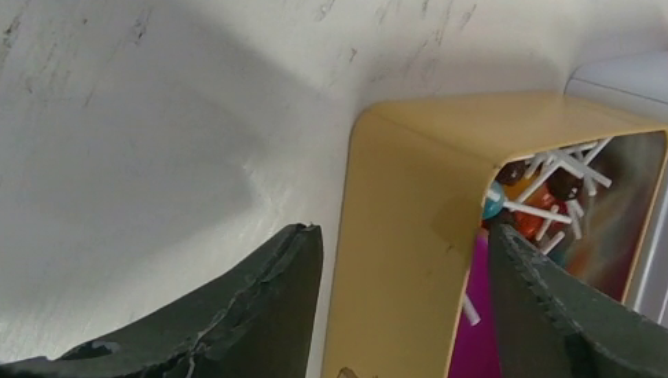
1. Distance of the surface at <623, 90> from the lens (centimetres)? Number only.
22.6
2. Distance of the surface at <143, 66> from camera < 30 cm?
yes
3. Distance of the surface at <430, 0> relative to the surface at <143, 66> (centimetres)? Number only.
8.9
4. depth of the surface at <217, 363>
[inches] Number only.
3.0
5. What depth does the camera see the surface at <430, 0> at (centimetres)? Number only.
18.1
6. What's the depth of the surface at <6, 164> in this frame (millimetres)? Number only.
128
